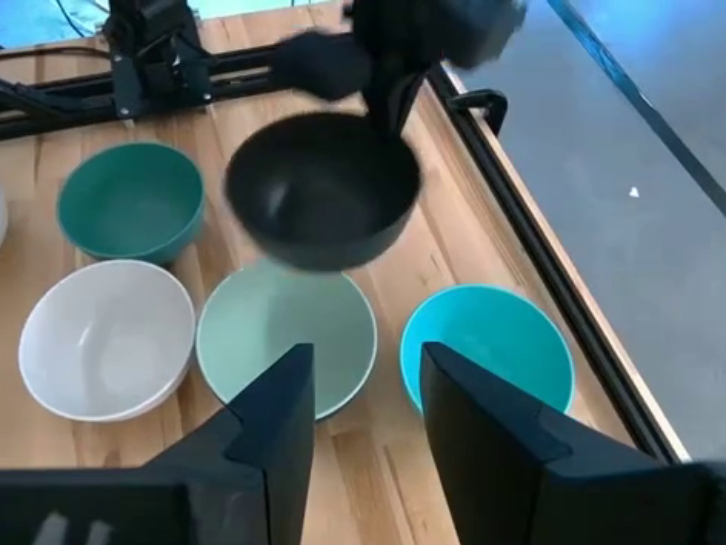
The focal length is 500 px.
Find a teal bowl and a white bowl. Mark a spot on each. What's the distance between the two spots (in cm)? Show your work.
Teal bowl: pixel (476, 317), depth ≈ 48.7 cm
White bowl: pixel (106, 341), depth ≈ 49.9 cm
Difference in the image plane ≈ 36.4 cm
Depth difference = 49.9 - 48.7 = 1.2 cm
Distance = sqrt(difference in the image plane^2 + depth difference^2) = sqrt(36.4^2 + 1.2^2) = 36.4 cm
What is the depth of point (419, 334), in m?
0.473
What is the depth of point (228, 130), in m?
0.668
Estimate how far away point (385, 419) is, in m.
0.484
